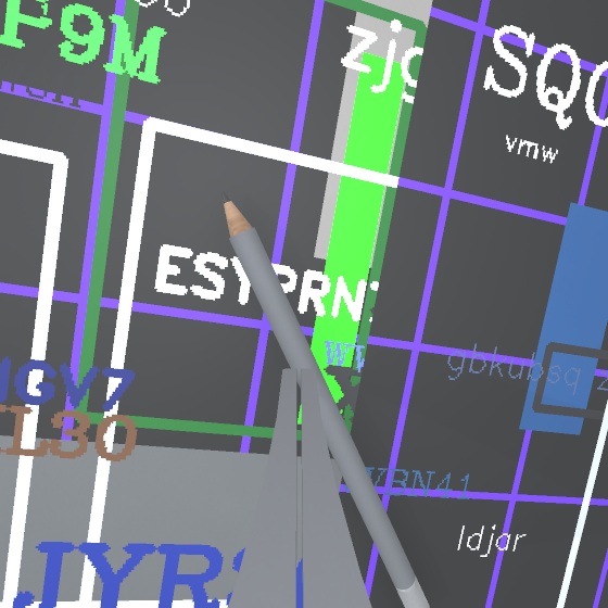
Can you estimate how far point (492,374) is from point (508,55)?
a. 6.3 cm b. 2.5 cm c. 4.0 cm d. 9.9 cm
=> d
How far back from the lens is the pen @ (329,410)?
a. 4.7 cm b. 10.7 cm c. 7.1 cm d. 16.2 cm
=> b
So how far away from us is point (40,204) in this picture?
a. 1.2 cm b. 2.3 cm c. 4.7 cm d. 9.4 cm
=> d
